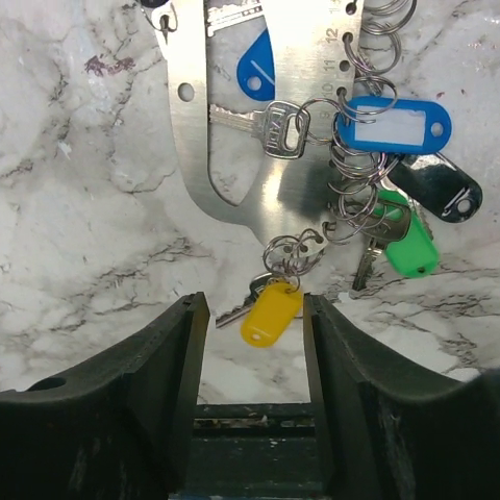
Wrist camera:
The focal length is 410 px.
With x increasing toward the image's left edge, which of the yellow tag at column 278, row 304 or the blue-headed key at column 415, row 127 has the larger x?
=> the yellow tag
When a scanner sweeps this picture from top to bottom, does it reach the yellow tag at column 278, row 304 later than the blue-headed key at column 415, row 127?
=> yes
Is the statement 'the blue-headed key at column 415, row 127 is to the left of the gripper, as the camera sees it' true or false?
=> false
